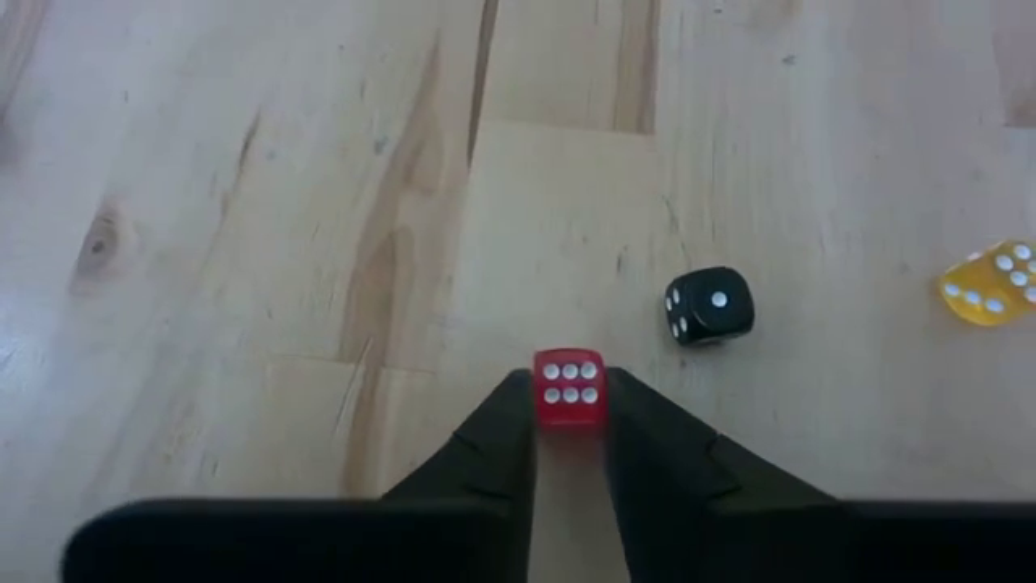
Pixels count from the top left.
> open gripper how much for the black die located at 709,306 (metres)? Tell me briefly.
The black die located at 709,306 measures 0.017 meters across.
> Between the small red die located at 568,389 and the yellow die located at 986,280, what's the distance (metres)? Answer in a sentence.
distance from the small red die located at 568,389 to the yellow die located at 986,280 is roughly 0.091 meters
